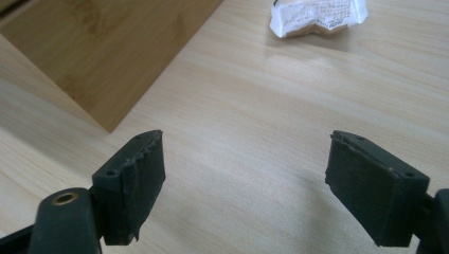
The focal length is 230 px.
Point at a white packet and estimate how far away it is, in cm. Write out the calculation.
Position in the image: (301, 17)
Edges: (272, 18), (365, 18)
Size in pixels = 365 − 272 = 93 px
Physical size ≈ 5.9 cm
Distance from the camera = focal length × physical size ÷ size in pixels = 230 × 5.9 ÷ 93 = 14.6 cm
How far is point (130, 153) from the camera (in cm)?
7.4
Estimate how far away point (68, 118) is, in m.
0.149
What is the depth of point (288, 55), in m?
0.161
